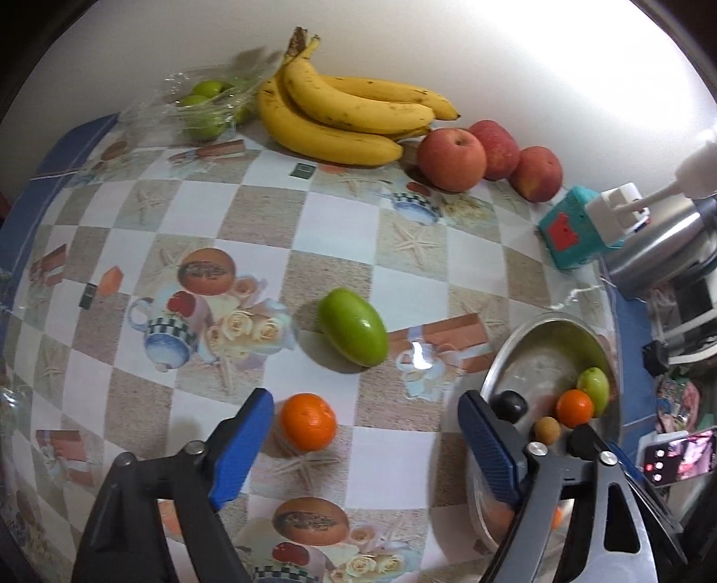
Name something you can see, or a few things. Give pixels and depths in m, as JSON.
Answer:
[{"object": "green mango", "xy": [352, 326], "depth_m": 0.166}, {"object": "bowl", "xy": [529, 340], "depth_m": 0.204}]

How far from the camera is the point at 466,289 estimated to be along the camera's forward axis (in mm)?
227

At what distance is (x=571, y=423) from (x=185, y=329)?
1.094 feet

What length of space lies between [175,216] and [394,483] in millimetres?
283

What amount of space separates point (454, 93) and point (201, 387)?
417 mm

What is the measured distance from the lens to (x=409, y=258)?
0.225m

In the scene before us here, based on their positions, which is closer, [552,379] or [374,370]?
[374,370]

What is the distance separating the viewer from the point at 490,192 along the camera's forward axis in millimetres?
284

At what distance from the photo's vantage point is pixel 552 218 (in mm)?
256

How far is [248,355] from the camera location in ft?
0.581

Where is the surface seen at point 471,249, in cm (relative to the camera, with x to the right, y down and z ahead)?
(10.3, -6.3, 24.3)

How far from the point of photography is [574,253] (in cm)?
24.1

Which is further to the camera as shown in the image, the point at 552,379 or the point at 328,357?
the point at 552,379

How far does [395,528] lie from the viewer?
0.156 meters

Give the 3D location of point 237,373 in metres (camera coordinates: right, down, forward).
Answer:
(-0.086, 0.039, 0.172)

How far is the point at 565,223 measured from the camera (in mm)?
239

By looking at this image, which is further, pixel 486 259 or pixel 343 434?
pixel 486 259

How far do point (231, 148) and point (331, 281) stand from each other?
7.80 inches
